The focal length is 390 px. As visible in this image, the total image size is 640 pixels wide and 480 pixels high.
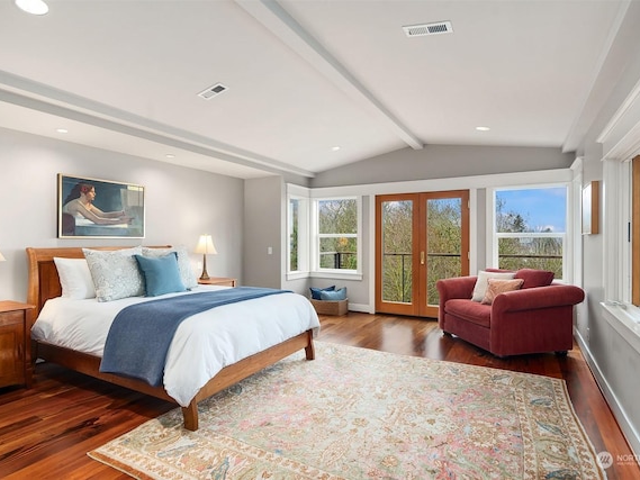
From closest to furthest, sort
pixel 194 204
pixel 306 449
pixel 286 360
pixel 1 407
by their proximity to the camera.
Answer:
1. pixel 306 449
2. pixel 1 407
3. pixel 286 360
4. pixel 194 204

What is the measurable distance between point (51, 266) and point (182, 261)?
1.23m

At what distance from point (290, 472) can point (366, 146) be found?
4.48 metres

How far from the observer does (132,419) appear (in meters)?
2.62

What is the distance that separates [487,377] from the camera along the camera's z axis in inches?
132

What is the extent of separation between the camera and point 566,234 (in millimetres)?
4880

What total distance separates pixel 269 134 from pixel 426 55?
2191mm

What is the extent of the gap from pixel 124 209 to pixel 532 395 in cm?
439

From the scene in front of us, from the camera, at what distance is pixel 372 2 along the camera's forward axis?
7.51 feet

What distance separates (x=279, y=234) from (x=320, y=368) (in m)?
2.75

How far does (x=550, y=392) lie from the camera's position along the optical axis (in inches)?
119

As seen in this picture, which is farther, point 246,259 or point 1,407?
point 246,259

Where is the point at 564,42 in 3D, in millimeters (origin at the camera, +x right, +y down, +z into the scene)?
(1511, -1225, 2432)

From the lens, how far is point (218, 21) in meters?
2.47

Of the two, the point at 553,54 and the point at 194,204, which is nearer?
the point at 553,54

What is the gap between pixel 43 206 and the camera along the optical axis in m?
3.78

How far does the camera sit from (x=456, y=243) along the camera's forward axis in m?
5.60

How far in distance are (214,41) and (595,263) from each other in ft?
12.1

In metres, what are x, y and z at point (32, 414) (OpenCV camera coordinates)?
(-1.99, 1.21, 2.71)

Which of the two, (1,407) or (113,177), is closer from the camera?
(1,407)

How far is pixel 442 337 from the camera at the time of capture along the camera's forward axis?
4721mm

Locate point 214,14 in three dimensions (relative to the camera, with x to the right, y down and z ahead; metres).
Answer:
(-0.64, -1.38, 2.39)

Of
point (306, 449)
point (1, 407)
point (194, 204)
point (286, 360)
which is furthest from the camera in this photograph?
point (194, 204)
